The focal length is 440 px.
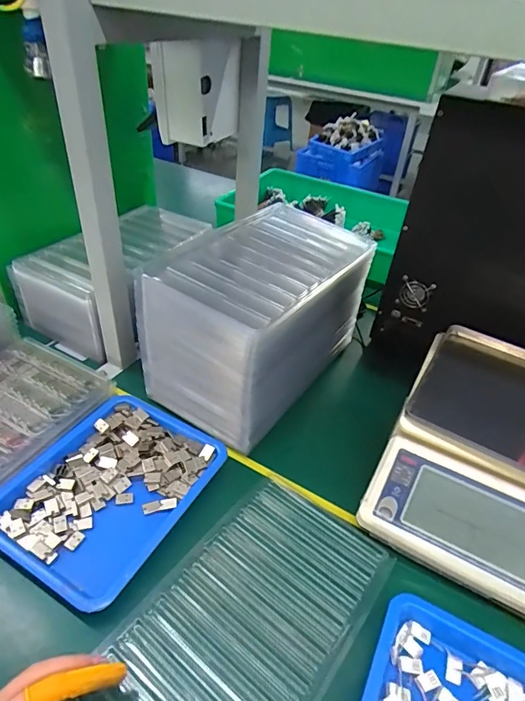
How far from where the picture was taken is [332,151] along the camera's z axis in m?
2.470

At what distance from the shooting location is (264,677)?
36.0 centimetres

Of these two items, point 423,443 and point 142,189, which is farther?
point 142,189

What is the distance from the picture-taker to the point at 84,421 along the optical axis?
1.745 ft

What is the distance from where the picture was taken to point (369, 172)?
2679 millimetres

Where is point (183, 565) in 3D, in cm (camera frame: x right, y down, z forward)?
(-7.8, 21.1, 42.6)

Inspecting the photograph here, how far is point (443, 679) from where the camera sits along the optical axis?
14.41 inches

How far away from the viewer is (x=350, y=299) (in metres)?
0.628

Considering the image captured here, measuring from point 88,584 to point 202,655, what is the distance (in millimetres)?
119

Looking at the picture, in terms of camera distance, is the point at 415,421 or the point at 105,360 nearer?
the point at 415,421

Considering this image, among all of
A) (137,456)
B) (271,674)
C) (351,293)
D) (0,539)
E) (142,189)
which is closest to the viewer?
(271,674)

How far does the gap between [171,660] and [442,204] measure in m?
0.589

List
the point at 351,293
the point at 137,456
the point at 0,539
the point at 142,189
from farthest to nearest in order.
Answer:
the point at 142,189 > the point at 351,293 > the point at 137,456 > the point at 0,539

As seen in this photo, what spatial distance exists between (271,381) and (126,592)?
256mm

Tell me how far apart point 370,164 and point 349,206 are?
5.886ft

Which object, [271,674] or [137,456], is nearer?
[271,674]

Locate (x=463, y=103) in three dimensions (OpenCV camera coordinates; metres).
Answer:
(0.224, -0.273, 0.501)

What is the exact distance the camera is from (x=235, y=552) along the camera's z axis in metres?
0.442

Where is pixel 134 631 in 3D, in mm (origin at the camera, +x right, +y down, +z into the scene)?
(-111, 245, 376)

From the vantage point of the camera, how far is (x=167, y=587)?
16.04 inches

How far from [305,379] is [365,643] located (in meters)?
0.304

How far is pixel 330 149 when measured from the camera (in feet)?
8.185

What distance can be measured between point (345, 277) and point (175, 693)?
18.06 inches
